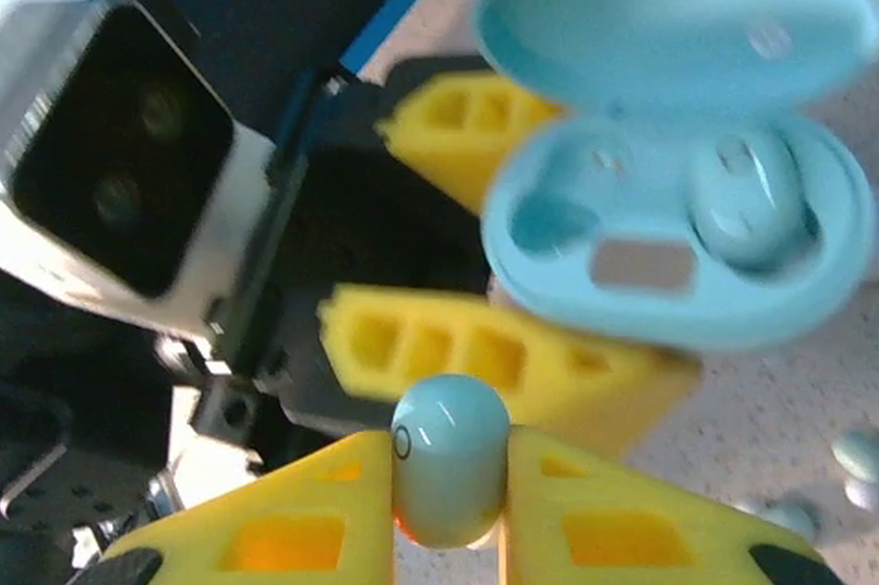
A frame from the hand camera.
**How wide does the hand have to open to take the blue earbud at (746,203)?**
Around 15 millimeters

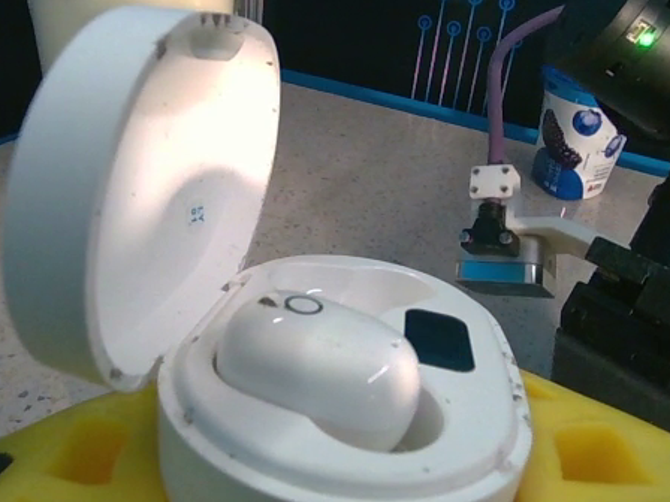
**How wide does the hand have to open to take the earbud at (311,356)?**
Around 12 millimeters

